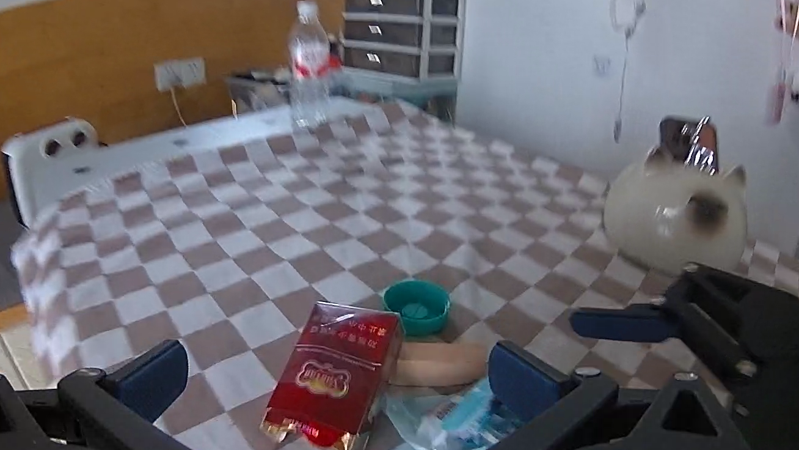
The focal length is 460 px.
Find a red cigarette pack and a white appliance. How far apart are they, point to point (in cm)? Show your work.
Red cigarette pack: pixel (332, 385), depth ~ 22.5 cm
White appliance: pixel (52, 153), depth ~ 82.2 cm
Gap in the image plane ~ 65.5 cm
Depth gap = 82.2 - 22.5 = 59.7 cm
Distance = sqrt(gap in the image plane**2 + depth gap**2) = sqrt(65.5**2 + 59.7**2) = 88.6 cm
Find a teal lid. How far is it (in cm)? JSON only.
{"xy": [415, 306], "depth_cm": 33.1}
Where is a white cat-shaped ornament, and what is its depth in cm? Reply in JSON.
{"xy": [674, 213], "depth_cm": 34.6}
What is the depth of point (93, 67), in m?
1.118
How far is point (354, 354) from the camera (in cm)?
23.9
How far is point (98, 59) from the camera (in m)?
1.116
